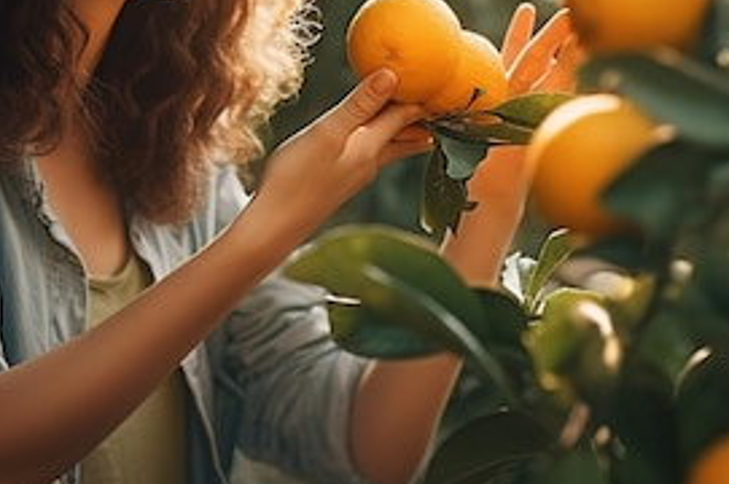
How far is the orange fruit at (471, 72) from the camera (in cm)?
130.1
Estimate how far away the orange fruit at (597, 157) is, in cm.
75.2
